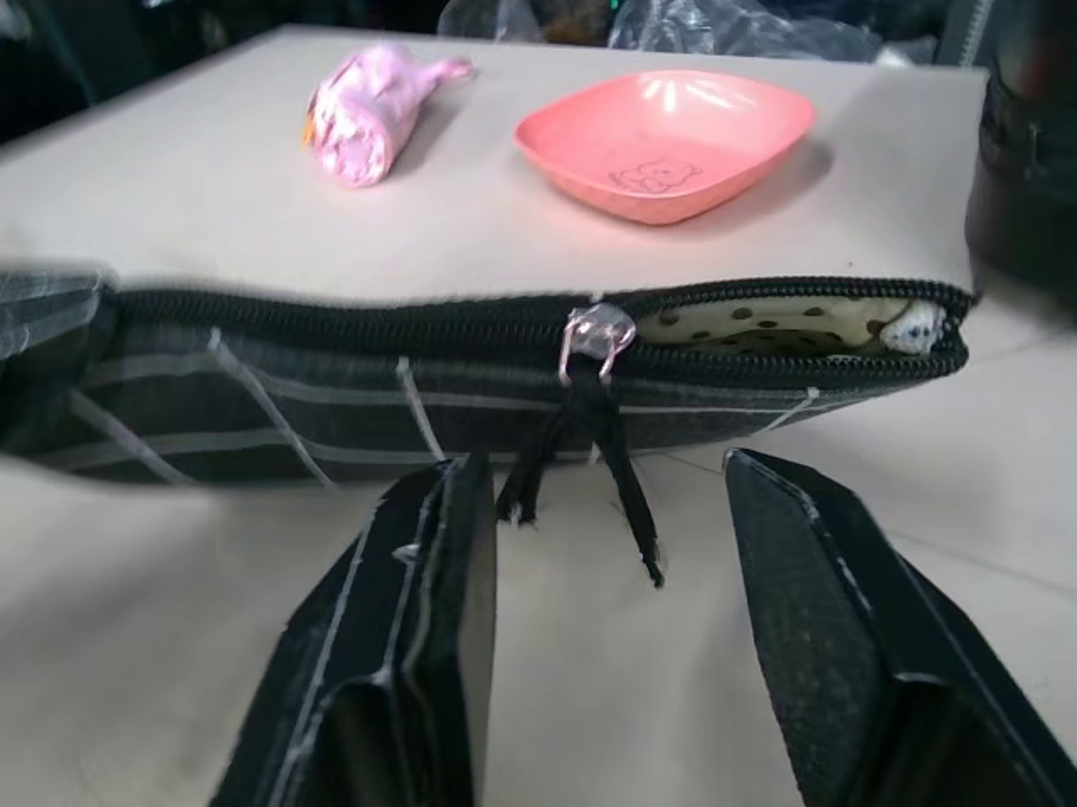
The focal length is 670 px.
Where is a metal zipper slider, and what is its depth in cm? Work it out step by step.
Pixel: (599, 332)
Opposite edges: (562, 340), (624, 351)
Size in the image = √((624 - 562)² + (351 - 340)²) = 63 px
True size ≈ 1.0 cm
Depth = focal length · true size / size in the image = 670 · 1.0 / 63 = 10.6 cm
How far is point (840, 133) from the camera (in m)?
0.38
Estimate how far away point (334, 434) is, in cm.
14.3
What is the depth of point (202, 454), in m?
0.15
